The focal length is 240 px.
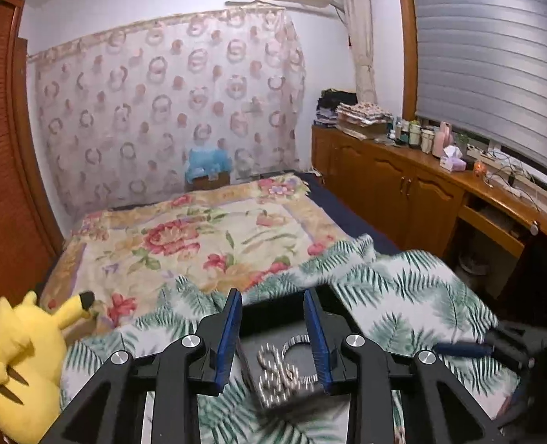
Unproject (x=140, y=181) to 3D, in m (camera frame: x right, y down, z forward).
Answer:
(-1.089, -0.348, 1.756)

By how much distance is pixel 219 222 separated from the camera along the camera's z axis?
3.584 ft

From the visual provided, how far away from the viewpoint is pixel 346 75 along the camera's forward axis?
193.7cm

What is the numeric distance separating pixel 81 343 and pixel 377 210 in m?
1.716

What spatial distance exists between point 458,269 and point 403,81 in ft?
4.730

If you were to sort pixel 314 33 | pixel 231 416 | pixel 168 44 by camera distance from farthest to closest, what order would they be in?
pixel 314 33 > pixel 168 44 > pixel 231 416

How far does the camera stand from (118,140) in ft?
5.032

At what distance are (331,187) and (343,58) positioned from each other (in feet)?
4.263

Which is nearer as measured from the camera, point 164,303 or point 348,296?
point 348,296

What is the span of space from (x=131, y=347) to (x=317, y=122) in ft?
7.289

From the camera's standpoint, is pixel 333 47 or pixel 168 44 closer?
pixel 168 44

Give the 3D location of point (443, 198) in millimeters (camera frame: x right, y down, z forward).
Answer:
(899, -136, 1047)

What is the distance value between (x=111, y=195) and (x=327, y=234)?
1754mm

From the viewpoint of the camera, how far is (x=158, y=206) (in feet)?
4.049

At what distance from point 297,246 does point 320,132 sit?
146.7cm

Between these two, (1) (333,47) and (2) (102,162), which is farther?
(1) (333,47)

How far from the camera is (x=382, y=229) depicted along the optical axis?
1582mm

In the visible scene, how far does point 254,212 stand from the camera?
1.157 meters

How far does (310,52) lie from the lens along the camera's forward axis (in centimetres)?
174.7

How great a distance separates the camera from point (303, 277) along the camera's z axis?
2.381 feet

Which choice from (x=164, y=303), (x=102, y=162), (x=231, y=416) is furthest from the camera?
(x=102, y=162)

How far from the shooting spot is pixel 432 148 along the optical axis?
1.288m

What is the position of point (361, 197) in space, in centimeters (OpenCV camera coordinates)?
(65.9, -18.7, 172.6)
